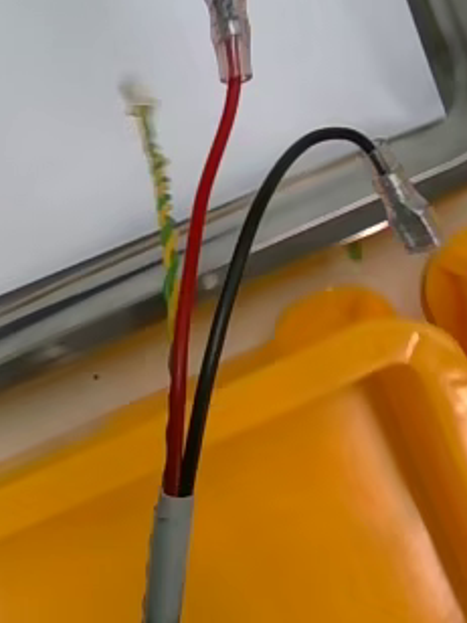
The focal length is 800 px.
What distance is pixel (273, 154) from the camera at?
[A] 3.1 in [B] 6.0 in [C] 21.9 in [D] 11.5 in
D

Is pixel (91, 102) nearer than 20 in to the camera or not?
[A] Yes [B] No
A

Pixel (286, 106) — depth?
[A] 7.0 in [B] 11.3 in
B

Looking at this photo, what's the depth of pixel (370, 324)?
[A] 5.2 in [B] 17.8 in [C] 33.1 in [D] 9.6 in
D

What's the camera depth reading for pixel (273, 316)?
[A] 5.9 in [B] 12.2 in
B

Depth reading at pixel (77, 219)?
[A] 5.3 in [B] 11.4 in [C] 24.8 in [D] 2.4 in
B

